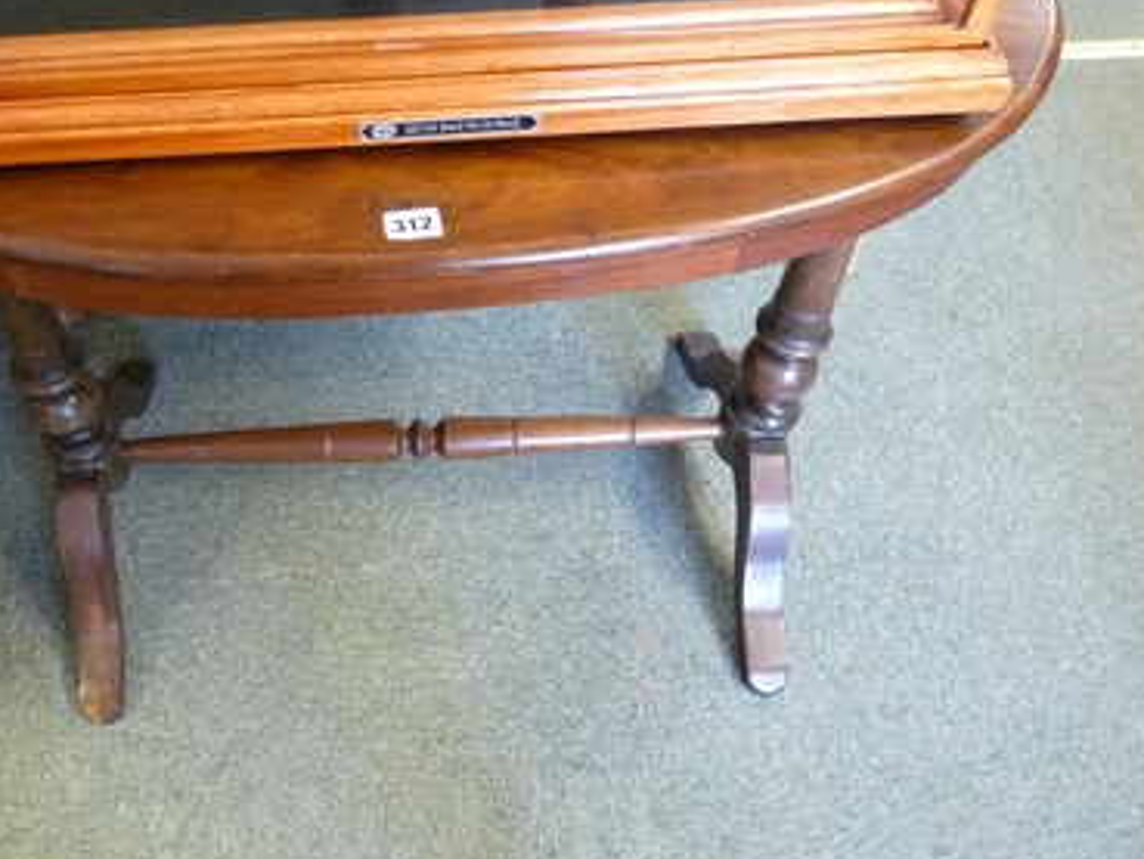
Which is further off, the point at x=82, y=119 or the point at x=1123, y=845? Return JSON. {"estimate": "point at x=1123, y=845"}
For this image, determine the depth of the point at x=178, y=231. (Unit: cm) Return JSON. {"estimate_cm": 104}
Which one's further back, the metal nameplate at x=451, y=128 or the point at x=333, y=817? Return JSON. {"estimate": "point at x=333, y=817"}
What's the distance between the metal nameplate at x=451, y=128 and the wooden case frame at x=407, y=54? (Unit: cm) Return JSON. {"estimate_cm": 4}
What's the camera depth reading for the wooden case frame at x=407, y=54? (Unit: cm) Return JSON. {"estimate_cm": 103}
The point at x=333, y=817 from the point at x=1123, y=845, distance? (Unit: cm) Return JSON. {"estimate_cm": 52}
